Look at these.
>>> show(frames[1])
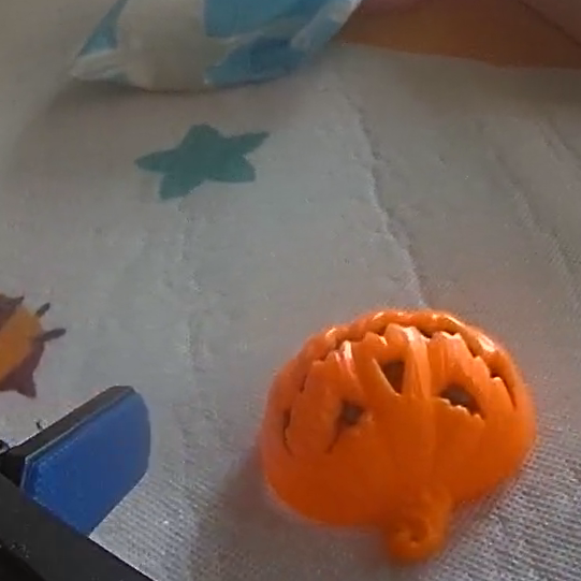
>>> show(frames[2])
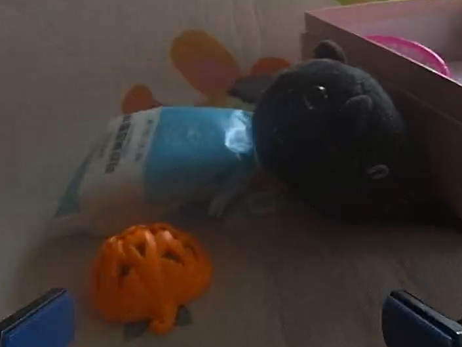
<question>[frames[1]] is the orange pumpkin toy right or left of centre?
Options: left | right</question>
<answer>right</answer>
